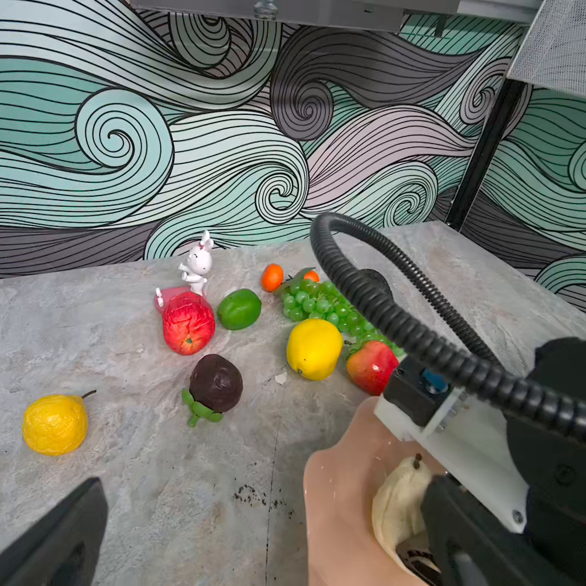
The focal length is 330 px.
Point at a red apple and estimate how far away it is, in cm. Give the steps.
Position in the image: (188, 312)
Endpoints: (163, 324), (215, 322)
Apparent span = sqrt((215 - 163)**2 + (324 - 322)**2) = 52 px
Actual span ~ 6.3 cm
Distance = focal length * actual span / apparent span = 330 * 6.3 / 52 = 40.0 cm
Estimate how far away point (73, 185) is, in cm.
52.3
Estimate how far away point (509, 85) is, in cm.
67.3
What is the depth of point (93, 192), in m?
0.54
